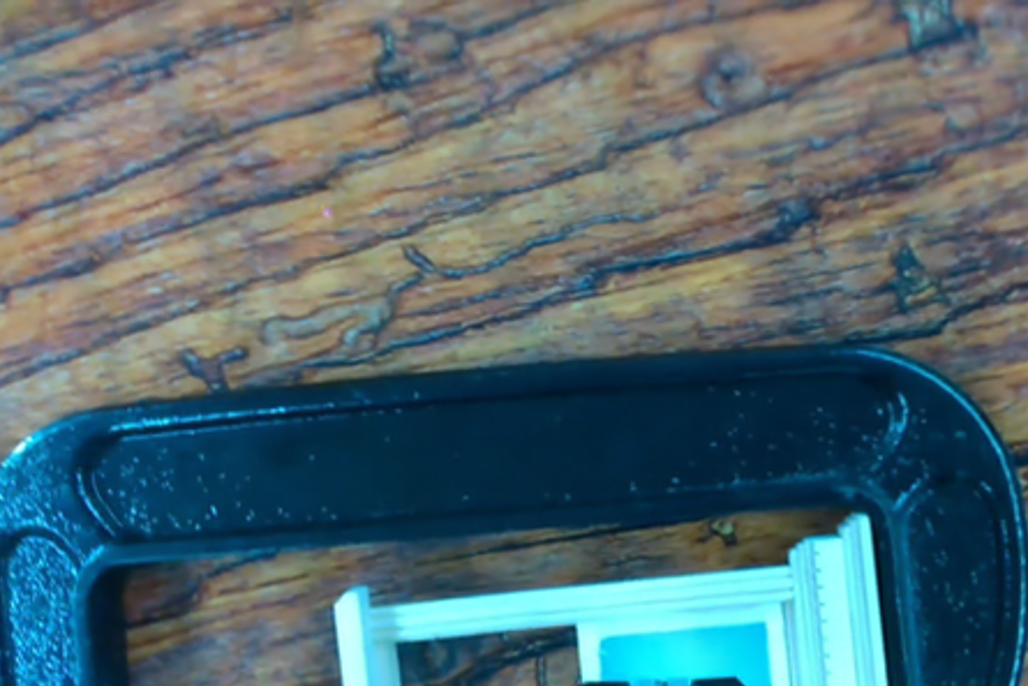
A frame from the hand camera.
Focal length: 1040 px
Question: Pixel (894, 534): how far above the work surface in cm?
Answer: ~1.9 centimetres

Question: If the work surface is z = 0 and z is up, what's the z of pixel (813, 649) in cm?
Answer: ~1.5 centimetres

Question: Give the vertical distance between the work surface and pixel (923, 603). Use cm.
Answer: ~1.7 centimetres

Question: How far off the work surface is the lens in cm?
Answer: ~29.8 centimetres

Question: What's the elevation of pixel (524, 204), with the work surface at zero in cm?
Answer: ~0.0 centimetres

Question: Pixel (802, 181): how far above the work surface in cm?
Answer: ~0.0 centimetres

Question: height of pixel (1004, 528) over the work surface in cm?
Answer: ~1.6 centimetres

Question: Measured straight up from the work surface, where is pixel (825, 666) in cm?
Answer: ~1.9 centimetres

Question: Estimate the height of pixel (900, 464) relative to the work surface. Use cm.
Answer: ~1.6 centimetres

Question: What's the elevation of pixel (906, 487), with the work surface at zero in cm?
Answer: ~1.7 centimetres

